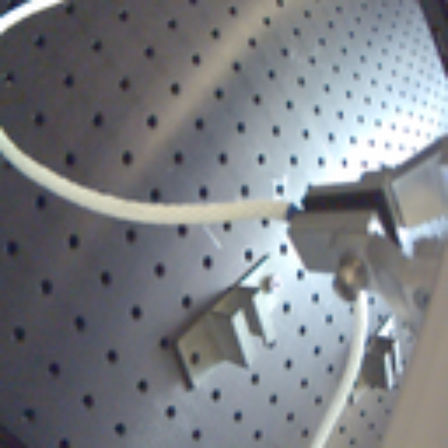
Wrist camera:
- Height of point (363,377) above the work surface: 0.0 cm
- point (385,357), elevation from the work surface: 2.8 cm
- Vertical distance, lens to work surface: 20.4 cm
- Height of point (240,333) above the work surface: 2.8 cm
